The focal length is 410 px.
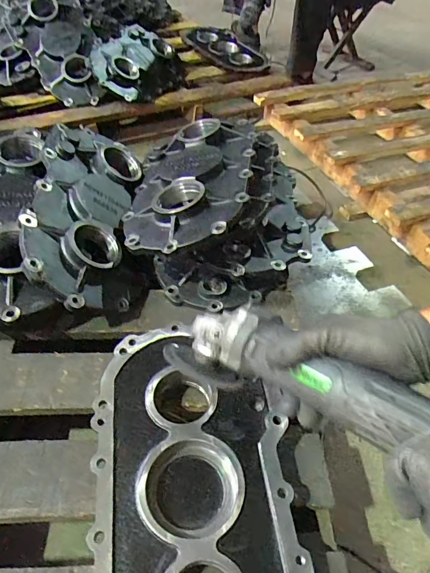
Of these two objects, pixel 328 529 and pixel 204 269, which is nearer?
pixel 328 529

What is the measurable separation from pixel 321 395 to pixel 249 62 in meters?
1.318

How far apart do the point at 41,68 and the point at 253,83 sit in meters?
0.641

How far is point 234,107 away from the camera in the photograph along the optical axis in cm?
137.2

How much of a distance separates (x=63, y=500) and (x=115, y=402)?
0.390 ft

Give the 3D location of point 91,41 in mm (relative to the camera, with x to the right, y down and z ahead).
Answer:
(-348, -691, 1157)

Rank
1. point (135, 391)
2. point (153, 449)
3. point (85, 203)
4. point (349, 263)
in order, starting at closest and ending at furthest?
point (153, 449) < point (135, 391) < point (85, 203) < point (349, 263)

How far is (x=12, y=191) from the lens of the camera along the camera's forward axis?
643 mm

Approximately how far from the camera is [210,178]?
26.10 inches

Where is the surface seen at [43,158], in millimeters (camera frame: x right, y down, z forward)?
(-283, -211, 676)

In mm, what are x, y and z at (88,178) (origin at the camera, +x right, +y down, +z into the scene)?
(-208, -178, 678)

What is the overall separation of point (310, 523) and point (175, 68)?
130.3 centimetres

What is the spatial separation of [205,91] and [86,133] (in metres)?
0.680

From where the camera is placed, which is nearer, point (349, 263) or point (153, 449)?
point (153, 449)

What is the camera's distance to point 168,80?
4.210 feet

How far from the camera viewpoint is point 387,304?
2.863ft

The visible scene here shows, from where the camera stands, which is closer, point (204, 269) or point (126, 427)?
point (126, 427)

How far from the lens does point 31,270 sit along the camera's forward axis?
548 millimetres

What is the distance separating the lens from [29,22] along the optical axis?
1147 millimetres

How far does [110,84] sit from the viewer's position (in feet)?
3.677

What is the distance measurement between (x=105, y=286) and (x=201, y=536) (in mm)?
361

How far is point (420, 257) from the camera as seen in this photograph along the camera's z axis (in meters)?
0.923

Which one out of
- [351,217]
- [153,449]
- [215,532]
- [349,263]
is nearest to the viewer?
[215,532]
